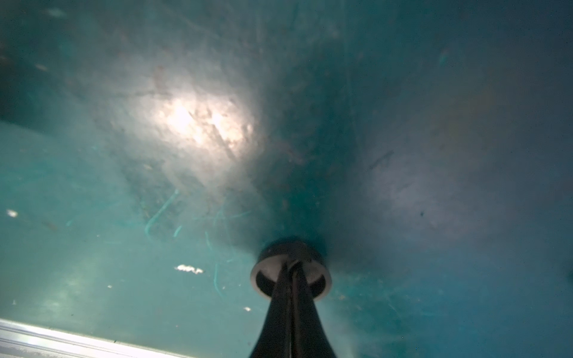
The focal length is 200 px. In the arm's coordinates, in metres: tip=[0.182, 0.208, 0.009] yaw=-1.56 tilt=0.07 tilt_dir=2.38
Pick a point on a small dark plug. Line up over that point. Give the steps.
Small dark plug: at (269, 269)
Where the gripper would land: (287, 273)
Gap right in the image: about -0.008 m
Gap up in the image: about 0.009 m
Image right, in the arm's axes = (cos(yaw), sin(yaw)) = (cos(-1.56), sin(-1.56)) = (0.011, -1.000)
Image up, in the arm's axes = (-sin(yaw), cos(yaw)) = (1.000, 0.011)
Move = gap right * image right + gap up * image up = -0.008 * (0.011, -1.000) + 0.009 * (1.000, 0.011) = (0.009, 0.008) m
Target = tip + move = (0.182, 0.208) + (0.009, 0.008) = (0.191, 0.216) m
Length of the move = sqrt(0.009^2 + 0.008^2) = 0.012 m
Lined up to begin with (within 0.02 m)? 0.012 < 0.02, so yes
